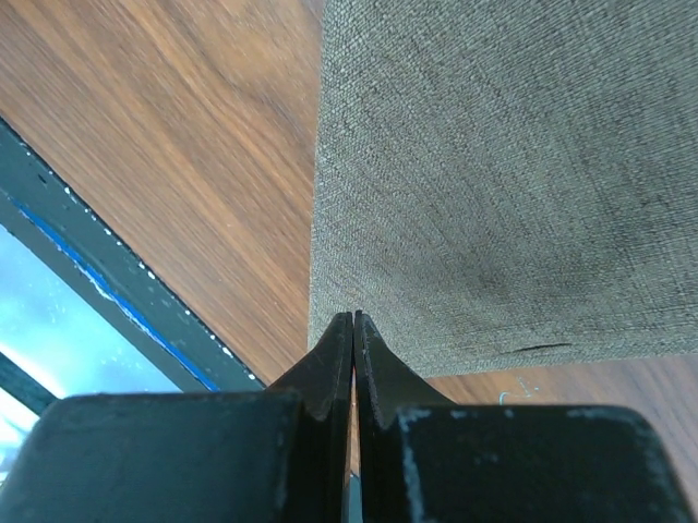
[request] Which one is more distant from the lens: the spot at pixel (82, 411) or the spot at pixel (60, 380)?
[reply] the spot at pixel (60, 380)
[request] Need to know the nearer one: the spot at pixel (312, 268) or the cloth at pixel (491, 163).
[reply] the cloth at pixel (491, 163)
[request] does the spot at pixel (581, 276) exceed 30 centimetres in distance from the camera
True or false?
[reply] false
